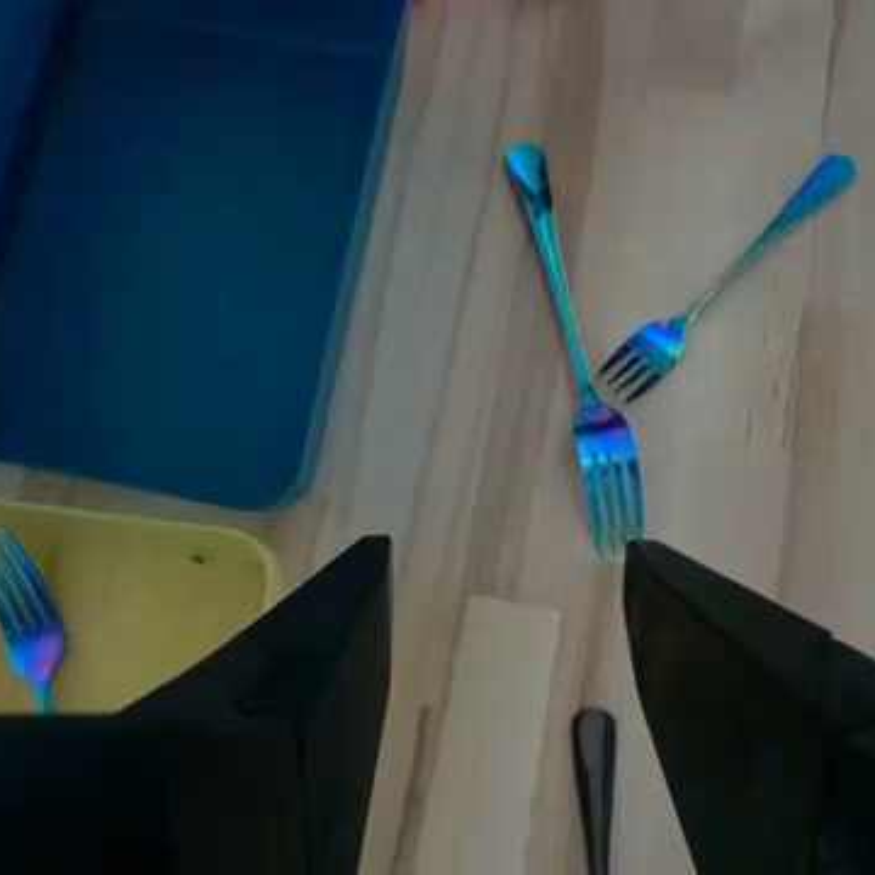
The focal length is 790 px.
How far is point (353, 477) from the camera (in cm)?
35.8
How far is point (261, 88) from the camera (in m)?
0.395
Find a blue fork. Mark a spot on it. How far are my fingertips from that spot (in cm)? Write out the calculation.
Where the fingertips would meet: pixel (530, 582), depth ≈ 11.0 cm
Blue fork: pixel (10, 584), depth ≈ 34.1 cm
Ahead = object depth - fingertip depth = 34.1 - 11.0 = 23.1 cm
Right of the fingertips ≈ -20.5 cm
Down from the fingertips ≈ 4.2 cm
Total distance = sqrt(ahead^2 + right^2 + down^2) = sqrt(23.1^2 + (-20.5)^2 + 4.2^2) = 31.2 cm
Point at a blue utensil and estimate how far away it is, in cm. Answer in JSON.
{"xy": [642, 360], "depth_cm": 36.5}
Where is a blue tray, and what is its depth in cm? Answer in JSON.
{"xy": [103, 314], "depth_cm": 36.9}
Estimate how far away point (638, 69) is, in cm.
40.1
